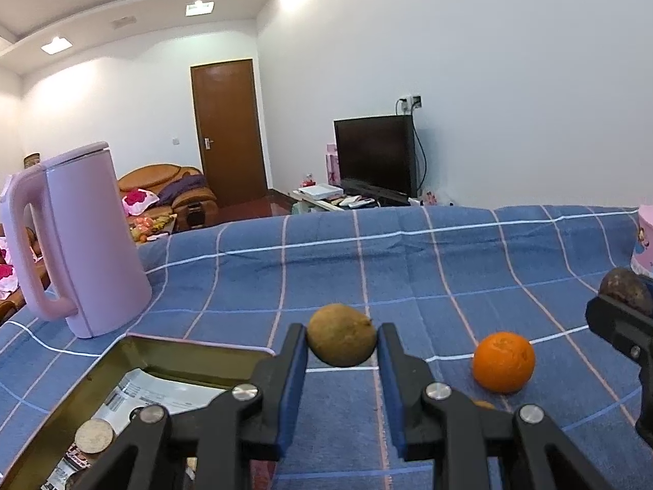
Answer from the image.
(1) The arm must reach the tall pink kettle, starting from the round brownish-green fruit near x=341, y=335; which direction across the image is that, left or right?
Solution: left
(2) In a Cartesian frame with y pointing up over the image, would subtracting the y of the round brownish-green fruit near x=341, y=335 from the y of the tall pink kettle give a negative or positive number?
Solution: positive
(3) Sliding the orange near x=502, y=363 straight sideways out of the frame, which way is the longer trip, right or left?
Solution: left
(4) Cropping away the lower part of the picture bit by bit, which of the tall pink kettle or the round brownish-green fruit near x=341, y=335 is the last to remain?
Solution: the tall pink kettle
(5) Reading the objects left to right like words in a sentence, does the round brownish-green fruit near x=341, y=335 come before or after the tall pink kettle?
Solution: after
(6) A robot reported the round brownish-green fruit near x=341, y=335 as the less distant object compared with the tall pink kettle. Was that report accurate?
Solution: yes
